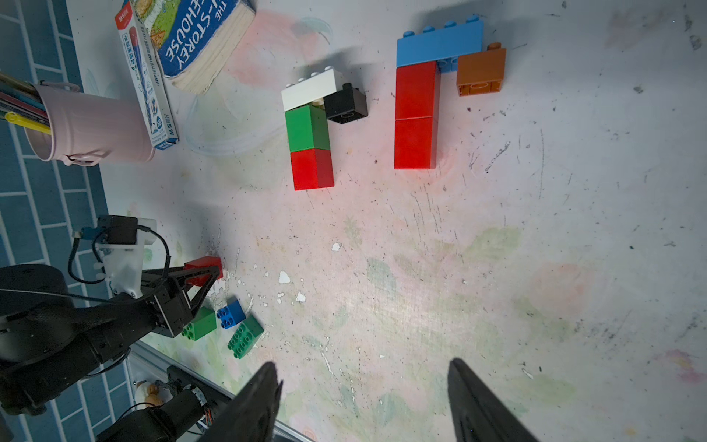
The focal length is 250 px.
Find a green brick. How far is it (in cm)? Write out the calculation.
Pixel: (308, 129)
Edges: (287, 130), (327, 126)
Size in the image = √((327 - 287)² + (130 - 126)²) = 40 px
True size ≈ 4.4 cm
Distance from the camera = focal length · true size / size in the image = 250 · 4.4 / 40 = 27.5 cm
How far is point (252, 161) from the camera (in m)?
0.338
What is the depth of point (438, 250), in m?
0.254
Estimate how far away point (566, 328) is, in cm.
22.0
